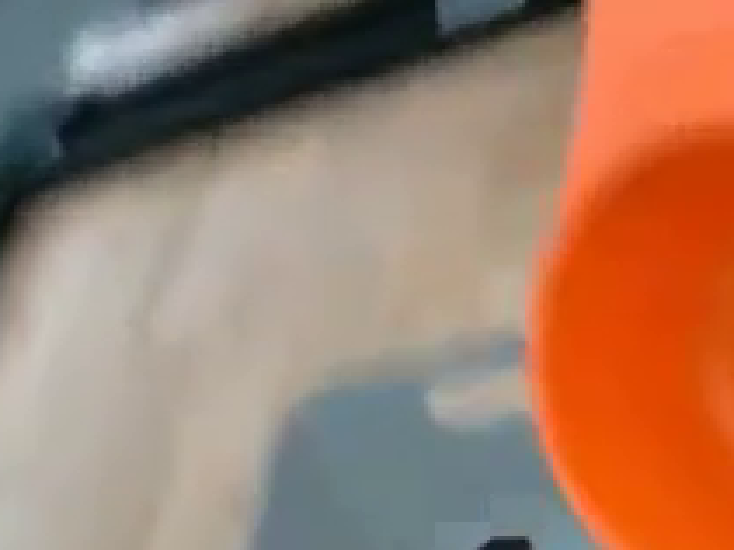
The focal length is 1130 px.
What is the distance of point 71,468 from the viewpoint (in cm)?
52.9

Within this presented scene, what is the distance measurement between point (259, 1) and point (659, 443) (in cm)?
58.7

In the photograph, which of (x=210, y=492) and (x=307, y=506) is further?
(x=210, y=492)

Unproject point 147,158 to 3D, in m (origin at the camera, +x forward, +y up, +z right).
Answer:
(0.692, 0.064, -0.119)

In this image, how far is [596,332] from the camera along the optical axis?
200 mm

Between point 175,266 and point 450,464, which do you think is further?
point 175,266

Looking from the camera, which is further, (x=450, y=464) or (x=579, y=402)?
(x=450, y=464)

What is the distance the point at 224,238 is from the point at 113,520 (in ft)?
0.543

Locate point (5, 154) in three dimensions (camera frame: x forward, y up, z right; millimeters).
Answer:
(738, 68, -207)

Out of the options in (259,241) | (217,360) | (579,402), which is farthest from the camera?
(259,241)

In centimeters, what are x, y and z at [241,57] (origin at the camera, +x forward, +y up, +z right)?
(69.2, 12.2, -6.6)

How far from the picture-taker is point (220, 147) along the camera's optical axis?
0.664m

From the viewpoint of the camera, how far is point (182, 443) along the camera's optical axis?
0.502m

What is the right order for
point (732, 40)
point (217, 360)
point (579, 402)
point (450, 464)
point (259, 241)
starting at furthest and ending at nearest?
point (259, 241)
point (217, 360)
point (450, 464)
point (579, 402)
point (732, 40)

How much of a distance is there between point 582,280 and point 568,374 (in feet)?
0.056

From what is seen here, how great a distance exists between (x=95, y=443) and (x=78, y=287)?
12.6 centimetres

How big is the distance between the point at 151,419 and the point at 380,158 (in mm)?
168

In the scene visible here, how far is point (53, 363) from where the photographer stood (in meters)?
0.595

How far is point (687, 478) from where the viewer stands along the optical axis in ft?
0.638

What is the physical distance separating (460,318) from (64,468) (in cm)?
19.4

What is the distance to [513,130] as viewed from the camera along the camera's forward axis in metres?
0.543

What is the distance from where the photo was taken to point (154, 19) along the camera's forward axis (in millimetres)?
798

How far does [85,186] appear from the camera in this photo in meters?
0.709
